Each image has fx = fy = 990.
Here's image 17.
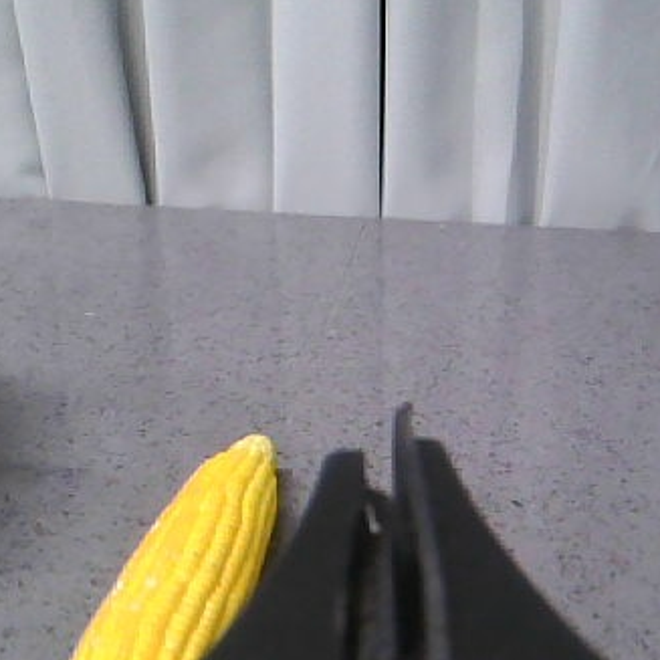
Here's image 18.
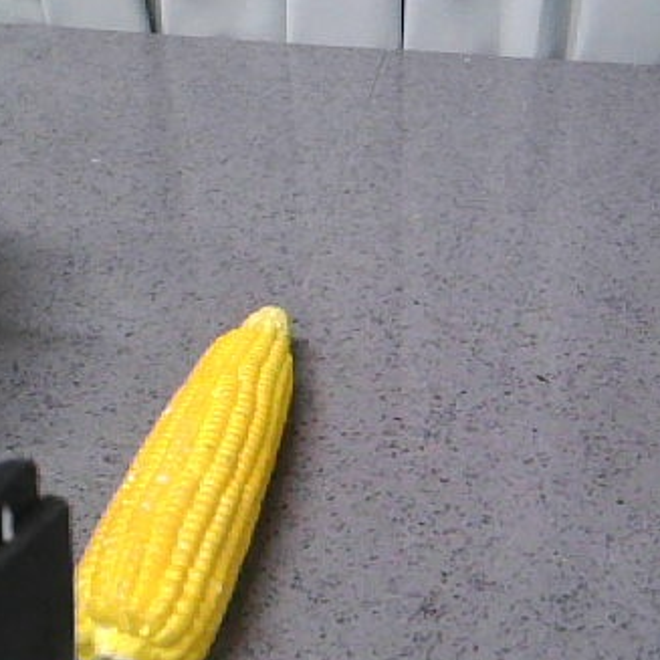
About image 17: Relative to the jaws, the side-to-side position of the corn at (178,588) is 2.9 inches to the left.
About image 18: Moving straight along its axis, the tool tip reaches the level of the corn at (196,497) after 7.6 inches.
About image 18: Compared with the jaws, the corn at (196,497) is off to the left.
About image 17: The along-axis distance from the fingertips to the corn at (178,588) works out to 7.6 inches.
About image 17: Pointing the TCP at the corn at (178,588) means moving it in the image down.
